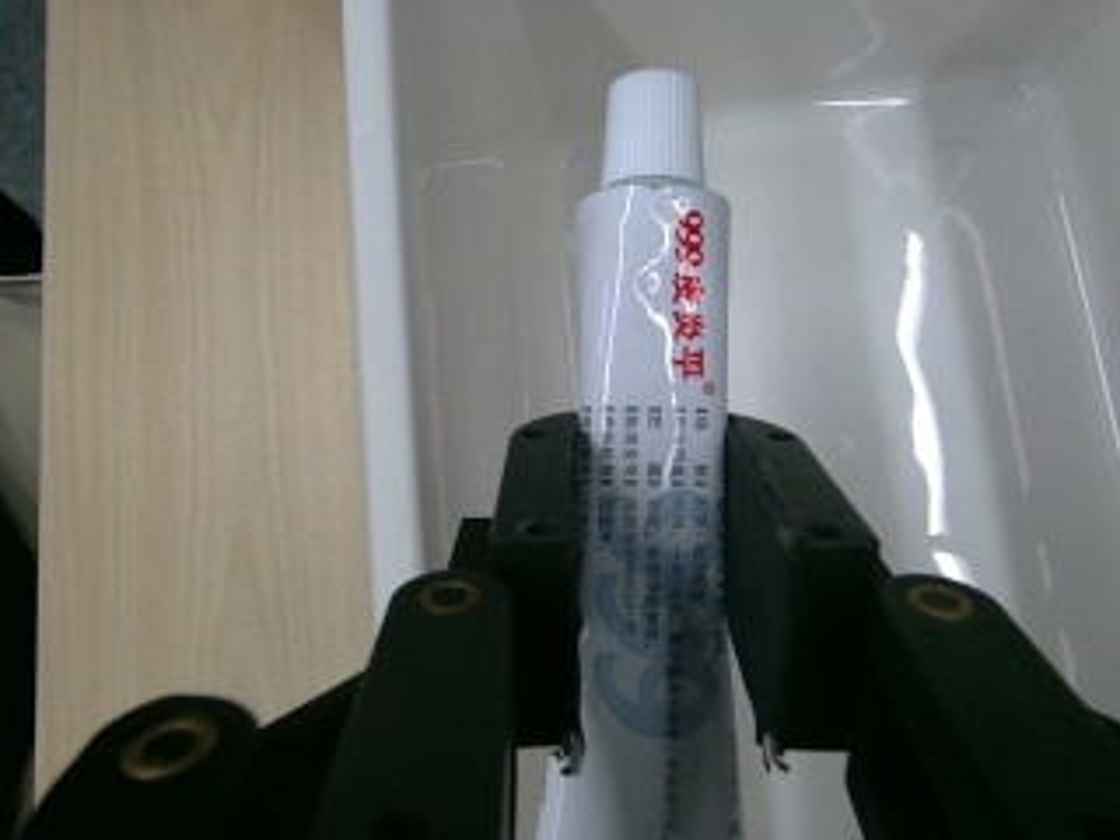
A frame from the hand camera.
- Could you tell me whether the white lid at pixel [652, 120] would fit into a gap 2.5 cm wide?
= yep
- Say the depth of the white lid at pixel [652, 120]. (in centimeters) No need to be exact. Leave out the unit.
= 11
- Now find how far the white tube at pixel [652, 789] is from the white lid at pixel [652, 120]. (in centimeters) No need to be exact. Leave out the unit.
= 9
